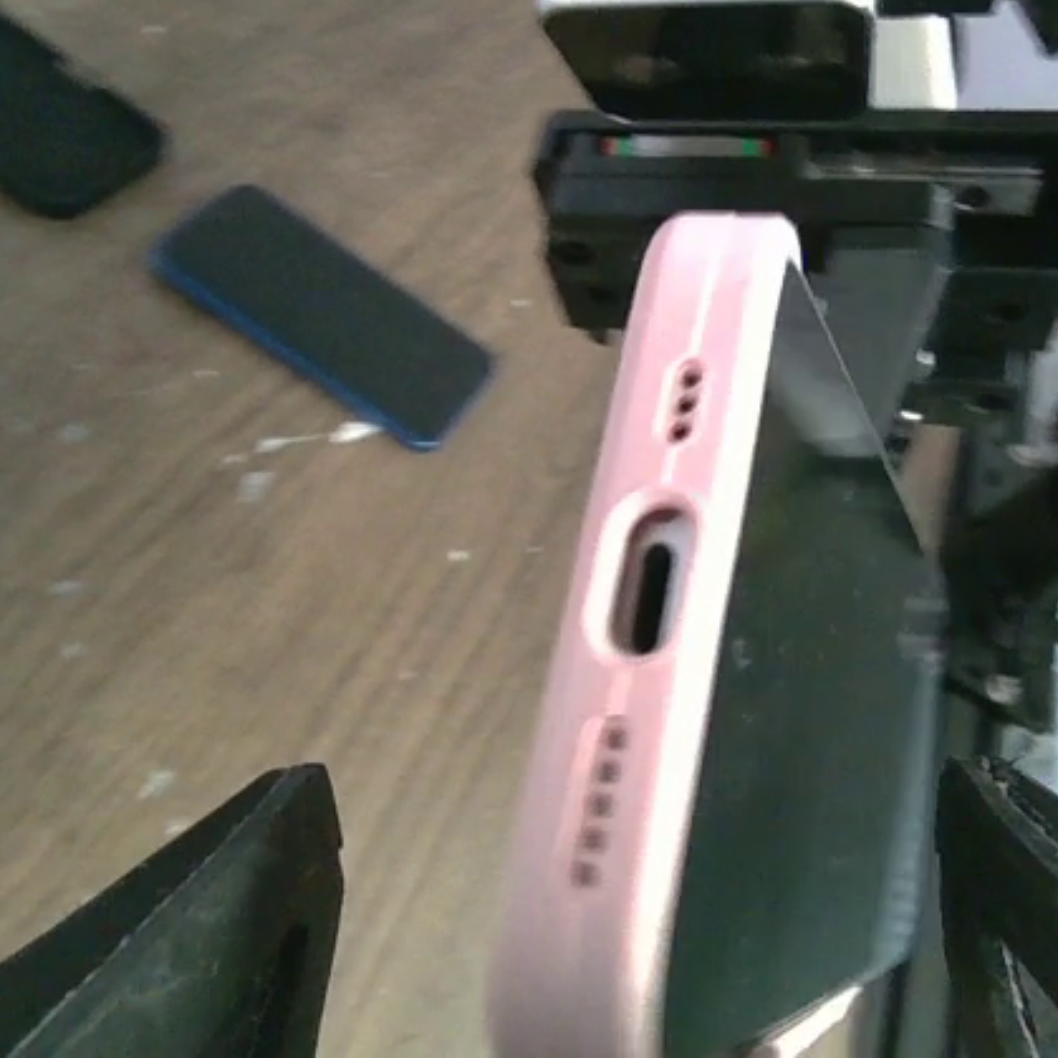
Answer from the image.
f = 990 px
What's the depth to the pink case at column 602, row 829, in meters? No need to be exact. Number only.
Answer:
0.06
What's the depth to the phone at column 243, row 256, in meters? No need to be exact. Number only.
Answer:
0.44
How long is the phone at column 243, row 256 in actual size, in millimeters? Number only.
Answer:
148
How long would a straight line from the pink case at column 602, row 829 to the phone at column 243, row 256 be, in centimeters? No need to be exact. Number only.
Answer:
42
